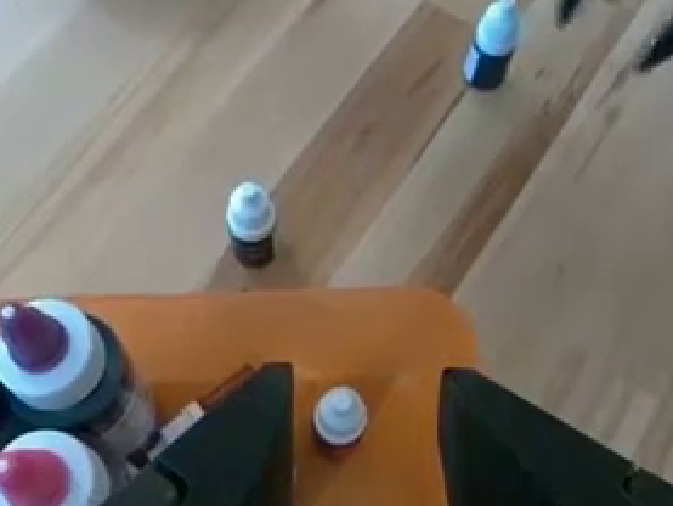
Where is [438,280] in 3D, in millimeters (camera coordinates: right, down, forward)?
(42, 12, 330)

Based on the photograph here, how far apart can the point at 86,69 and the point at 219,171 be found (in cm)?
8.6

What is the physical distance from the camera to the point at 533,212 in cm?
34.5

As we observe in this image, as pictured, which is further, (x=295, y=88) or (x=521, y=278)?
(x=295, y=88)

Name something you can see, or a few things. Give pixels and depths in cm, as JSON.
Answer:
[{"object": "orange tray", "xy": [399, 349], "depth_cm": 31.5}]

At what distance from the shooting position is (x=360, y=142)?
357 mm

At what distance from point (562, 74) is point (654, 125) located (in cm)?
4.8

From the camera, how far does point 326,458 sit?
296 millimetres

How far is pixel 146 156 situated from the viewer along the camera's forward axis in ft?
1.147

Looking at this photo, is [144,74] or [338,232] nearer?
[338,232]

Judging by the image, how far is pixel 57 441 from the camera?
20.4cm

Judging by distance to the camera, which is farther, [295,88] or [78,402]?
[295,88]

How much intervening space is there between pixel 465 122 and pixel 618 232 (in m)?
0.083

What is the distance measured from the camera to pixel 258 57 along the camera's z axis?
37.5cm

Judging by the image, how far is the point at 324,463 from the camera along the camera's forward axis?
29.6 centimetres

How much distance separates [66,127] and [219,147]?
71 mm

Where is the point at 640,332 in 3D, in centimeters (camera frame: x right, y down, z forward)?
(12.4, 3.2, 32.4)

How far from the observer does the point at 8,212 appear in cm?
33.5
